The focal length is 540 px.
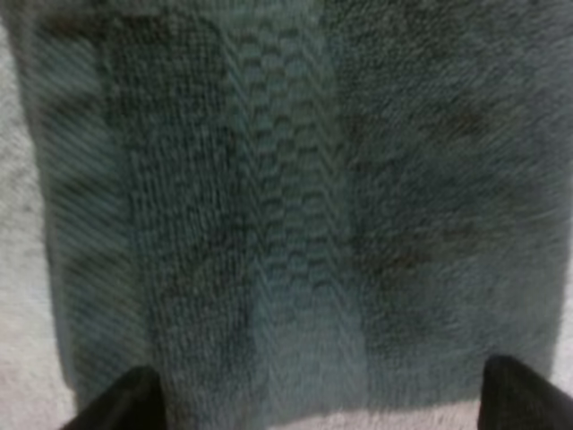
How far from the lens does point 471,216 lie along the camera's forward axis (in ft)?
0.487

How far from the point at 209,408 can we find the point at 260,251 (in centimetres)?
3.8

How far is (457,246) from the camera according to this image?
15.1cm

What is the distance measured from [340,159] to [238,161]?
32mm

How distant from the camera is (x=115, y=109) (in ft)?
0.338

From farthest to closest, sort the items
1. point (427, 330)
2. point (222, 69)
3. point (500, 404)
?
point (427, 330), point (222, 69), point (500, 404)

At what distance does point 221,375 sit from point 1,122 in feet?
0.300

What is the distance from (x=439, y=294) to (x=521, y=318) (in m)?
0.028

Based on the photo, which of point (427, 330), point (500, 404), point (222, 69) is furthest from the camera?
point (427, 330)

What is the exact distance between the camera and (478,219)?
0.149 m

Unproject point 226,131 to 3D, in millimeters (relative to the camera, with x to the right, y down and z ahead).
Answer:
(-14, -18, 107)

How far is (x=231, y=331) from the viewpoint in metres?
0.121

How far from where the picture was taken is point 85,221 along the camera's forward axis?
0.111 meters

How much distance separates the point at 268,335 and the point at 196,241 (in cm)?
2.7

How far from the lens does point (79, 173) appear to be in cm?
10.8

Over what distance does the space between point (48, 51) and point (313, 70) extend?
0.058 meters

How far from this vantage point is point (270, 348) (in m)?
0.124

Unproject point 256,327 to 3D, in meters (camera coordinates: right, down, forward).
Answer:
(-0.009, 0.023, 0.121)

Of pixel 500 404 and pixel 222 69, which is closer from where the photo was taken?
pixel 500 404

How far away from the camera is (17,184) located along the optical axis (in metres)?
0.155

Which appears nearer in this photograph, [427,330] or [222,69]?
[222,69]

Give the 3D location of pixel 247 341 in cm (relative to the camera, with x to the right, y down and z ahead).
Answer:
(-1.1, 2.6, 12.2)
